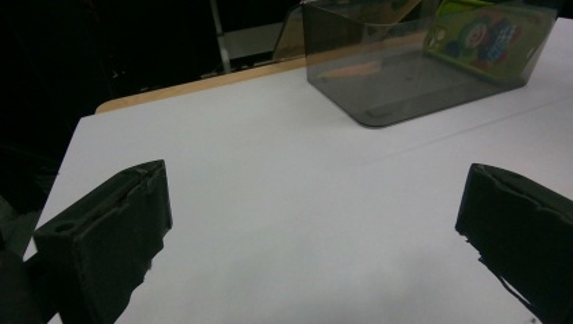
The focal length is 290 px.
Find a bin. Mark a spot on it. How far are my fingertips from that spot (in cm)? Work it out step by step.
Where the fingertips would meet: at (311, 181), depth ≈ 11.4 cm
Bin: at (406, 87), depth ≈ 27.5 cm
Forward = object depth - fingertip depth = 27.5 - 11.4 = 16.1 cm
Right of the fingertips ≈ 10.3 cm
Down from the fingertips ≈ -7.8 cm
Total distance = sqrt(forward^2 + right^2 + down^2) = sqrt(16.1^2 + 10.3^2 + (-7.8)^2) = 20.6 cm
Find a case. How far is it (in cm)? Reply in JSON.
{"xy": [487, 34], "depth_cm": 27.4}
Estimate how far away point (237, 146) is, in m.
0.29
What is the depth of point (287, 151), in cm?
27.9
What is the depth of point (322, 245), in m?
0.19
